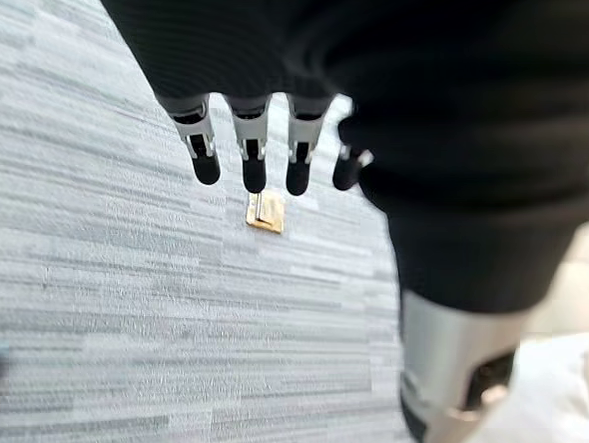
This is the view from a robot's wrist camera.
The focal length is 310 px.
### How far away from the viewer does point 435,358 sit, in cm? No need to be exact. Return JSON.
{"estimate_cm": 6}

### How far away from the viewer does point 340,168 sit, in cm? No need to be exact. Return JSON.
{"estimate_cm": 15}

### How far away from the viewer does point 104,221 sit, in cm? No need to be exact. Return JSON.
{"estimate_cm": 59}

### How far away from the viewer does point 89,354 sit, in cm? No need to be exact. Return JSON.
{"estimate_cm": 52}

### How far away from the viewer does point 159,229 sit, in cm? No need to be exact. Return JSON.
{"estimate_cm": 64}

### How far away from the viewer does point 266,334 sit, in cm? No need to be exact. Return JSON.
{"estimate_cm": 69}

